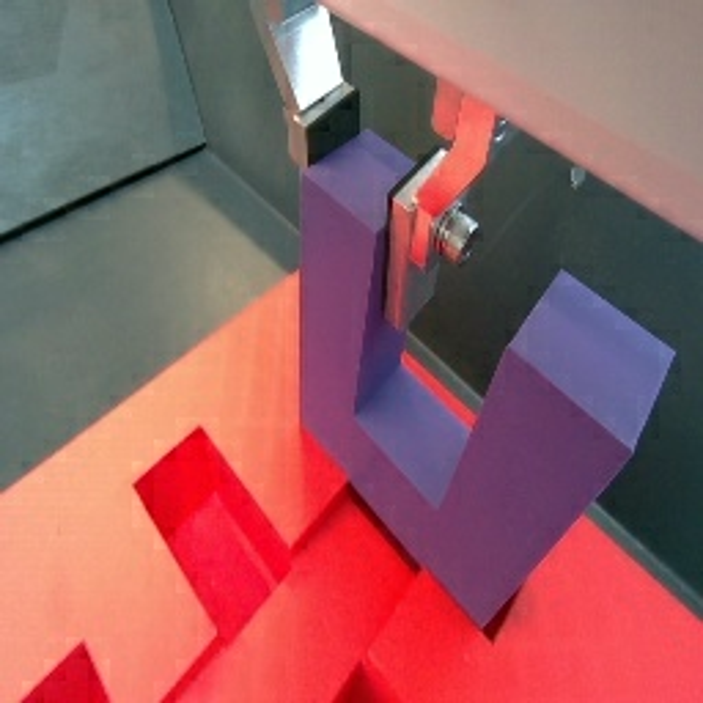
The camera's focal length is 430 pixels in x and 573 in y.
Q: Compared with the spot at pixel (484,333), is the spot at pixel (199,102) closer to the camera?
A: no
Q: distance from the spot at pixel (160,256) to the spot at pixel (281,221) (millimetres)? Digits only.
A: 101
Q: Depth of the spot at pixel (160,256) from the viewer (millimetres)? Digits only.
A: 336
Q: The spot at pixel (281,221) or the spot at pixel (363,70), farther from camera?
A: spot at pixel (281,221)
Q: How far away from the viewer does the spot at pixel (226,289) sit (millimetres)? Digits only.
A: 323
Q: how far apart the spot at pixel (226,289) and the spot at pixel (199,102)
(in millimetres) Digits only.
A: 184
Q: Depth estimate for the spot at pixel (632,273), please. (in millimetres) Digits only.
A: 217
